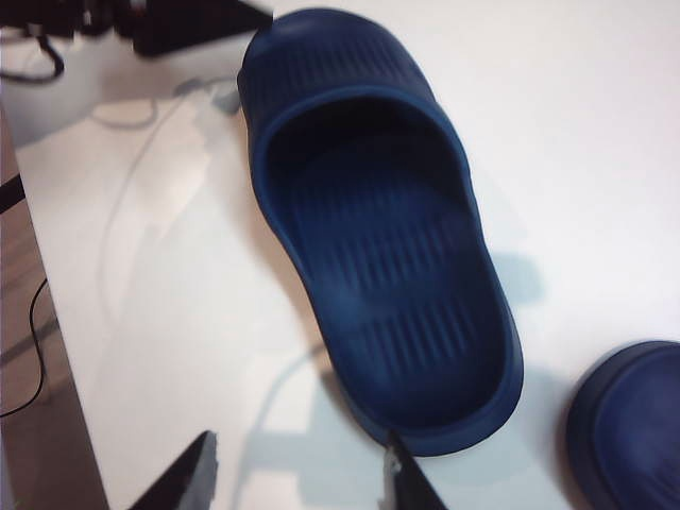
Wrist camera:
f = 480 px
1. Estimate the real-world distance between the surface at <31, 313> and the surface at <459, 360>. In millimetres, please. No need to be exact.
1320
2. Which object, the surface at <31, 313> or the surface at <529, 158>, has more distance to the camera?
surface at <31, 313>
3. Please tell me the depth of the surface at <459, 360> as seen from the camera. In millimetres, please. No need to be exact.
212
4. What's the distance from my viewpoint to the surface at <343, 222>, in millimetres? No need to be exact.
251
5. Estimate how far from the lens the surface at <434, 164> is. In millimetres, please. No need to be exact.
252
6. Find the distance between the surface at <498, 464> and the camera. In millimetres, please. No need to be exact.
217
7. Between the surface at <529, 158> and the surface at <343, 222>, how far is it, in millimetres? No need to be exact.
111
